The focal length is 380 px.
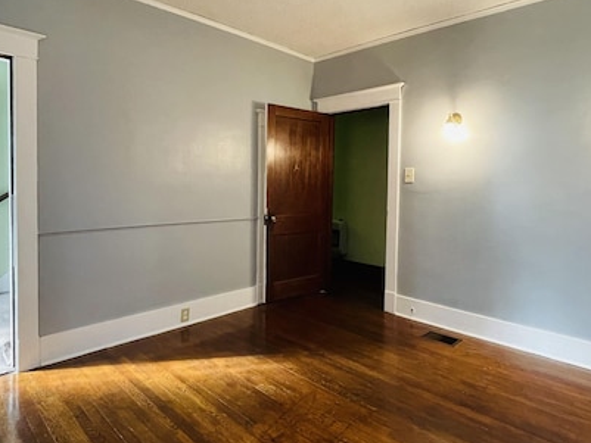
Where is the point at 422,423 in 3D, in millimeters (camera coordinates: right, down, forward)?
(689, 1075, 2087)

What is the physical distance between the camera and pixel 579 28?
2.48m

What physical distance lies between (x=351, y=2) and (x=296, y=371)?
2798mm

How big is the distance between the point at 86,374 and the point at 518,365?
295 cm

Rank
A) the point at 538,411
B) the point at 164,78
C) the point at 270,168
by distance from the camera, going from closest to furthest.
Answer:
the point at 538,411, the point at 164,78, the point at 270,168

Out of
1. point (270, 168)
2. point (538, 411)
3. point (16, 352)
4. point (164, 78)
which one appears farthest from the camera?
point (270, 168)

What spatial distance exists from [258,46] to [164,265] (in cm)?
231

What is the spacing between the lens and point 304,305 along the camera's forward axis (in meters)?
3.99

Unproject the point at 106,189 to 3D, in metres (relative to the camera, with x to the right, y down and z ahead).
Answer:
(-1.41, -0.26, 2.87)

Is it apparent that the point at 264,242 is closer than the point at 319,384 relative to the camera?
No

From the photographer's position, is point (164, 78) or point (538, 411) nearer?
point (538, 411)

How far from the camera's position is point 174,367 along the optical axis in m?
2.71

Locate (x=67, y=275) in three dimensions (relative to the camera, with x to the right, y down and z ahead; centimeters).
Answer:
(-161, 37, 277)

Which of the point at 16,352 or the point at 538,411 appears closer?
the point at 538,411

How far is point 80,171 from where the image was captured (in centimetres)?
274

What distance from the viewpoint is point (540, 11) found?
2635 millimetres

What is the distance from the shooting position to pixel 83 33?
2.64 metres

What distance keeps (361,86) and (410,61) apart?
570mm

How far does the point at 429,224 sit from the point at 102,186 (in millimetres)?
2747

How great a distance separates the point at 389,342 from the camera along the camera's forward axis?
3.09m

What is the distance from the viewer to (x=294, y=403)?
2262 millimetres

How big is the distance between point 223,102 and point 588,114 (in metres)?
2.93

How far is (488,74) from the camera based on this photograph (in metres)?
2.94
